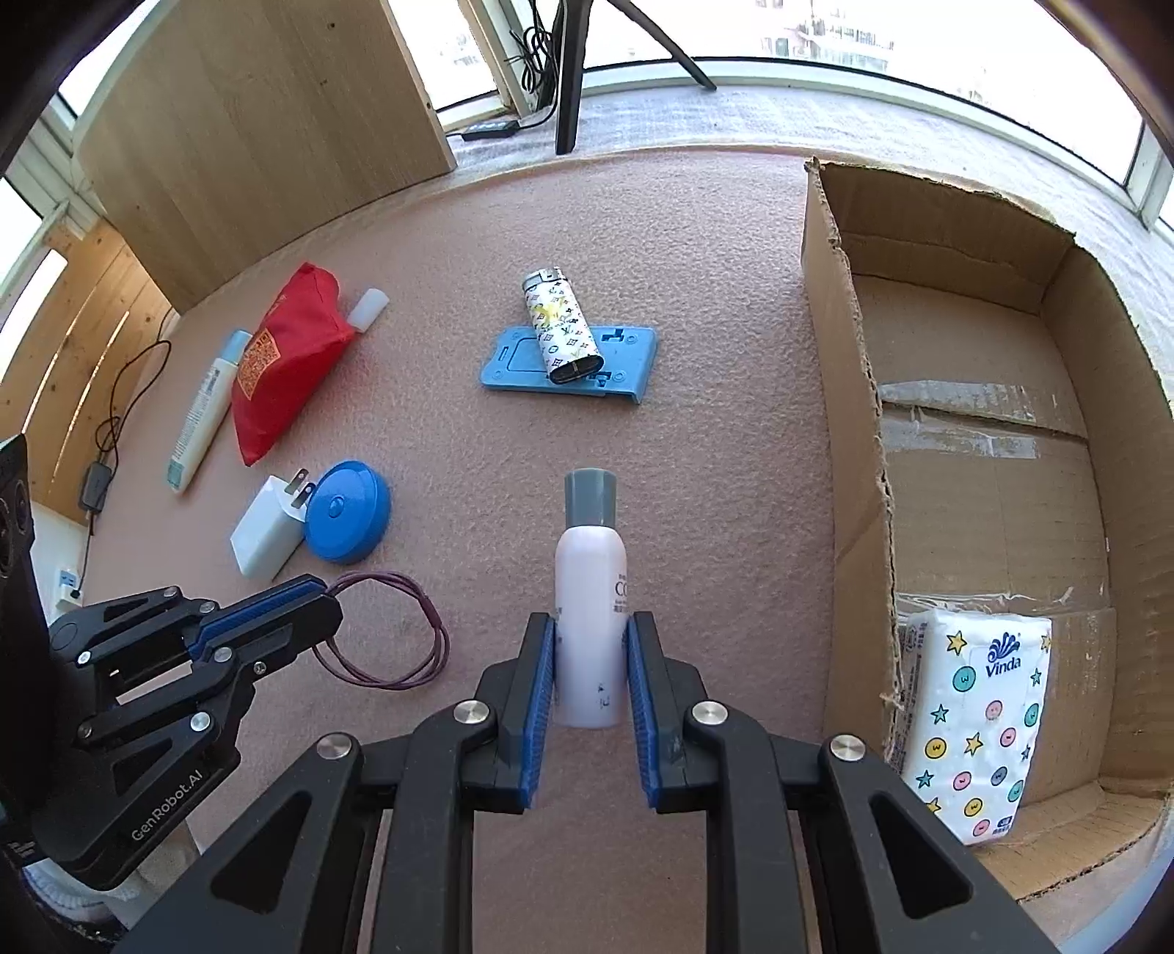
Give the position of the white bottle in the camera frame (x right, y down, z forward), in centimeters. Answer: [0.0, 2.6, 11.5]
